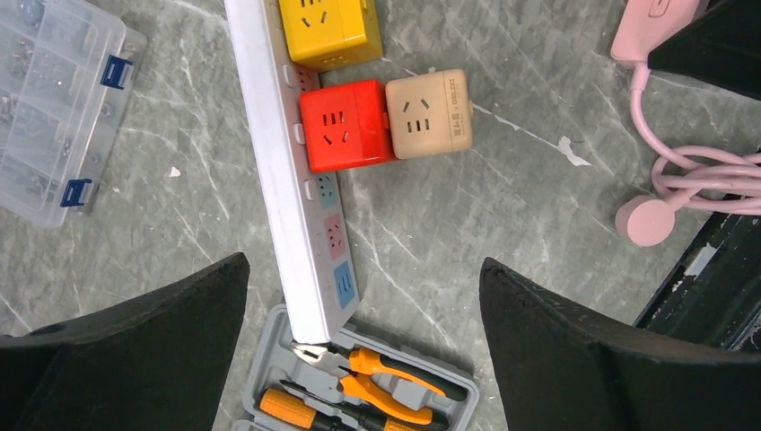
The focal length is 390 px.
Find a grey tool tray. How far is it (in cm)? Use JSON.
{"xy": [275, 365], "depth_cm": 37.7}
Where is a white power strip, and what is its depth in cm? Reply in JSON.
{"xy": [302, 199], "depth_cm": 27.8}
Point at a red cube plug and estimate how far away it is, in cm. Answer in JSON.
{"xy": [345, 111], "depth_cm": 27.4}
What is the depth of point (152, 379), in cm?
8.5
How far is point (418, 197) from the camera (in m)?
0.342
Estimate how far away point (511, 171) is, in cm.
32.7
